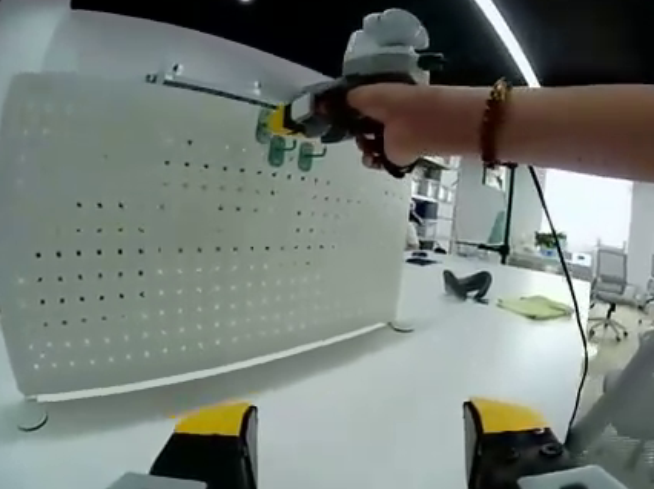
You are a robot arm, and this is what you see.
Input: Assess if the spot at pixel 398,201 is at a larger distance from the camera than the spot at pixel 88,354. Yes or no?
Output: yes
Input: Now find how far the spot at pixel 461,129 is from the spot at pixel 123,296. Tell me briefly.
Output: 379 millimeters
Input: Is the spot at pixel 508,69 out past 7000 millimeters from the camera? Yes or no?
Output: no
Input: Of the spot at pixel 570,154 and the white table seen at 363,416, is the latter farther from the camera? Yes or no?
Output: yes
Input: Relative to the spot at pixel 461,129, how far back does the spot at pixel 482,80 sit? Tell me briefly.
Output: By about 3349 millimeters.
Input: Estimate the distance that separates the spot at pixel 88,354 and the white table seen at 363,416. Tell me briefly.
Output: Looks like 344 millimeters.
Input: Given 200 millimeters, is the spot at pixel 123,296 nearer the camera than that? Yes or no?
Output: no
